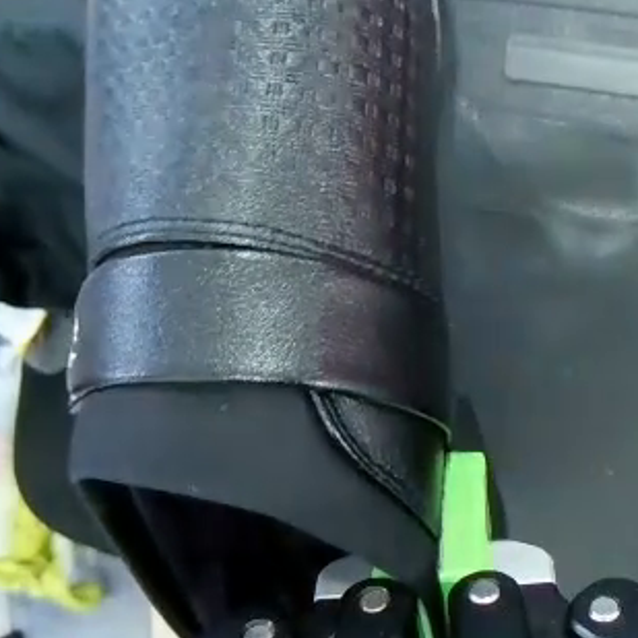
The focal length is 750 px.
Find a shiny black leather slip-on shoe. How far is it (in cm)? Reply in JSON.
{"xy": [259, 387], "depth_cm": 10.3}
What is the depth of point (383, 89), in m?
0.12
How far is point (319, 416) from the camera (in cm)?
10.5
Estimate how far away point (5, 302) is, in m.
0.74
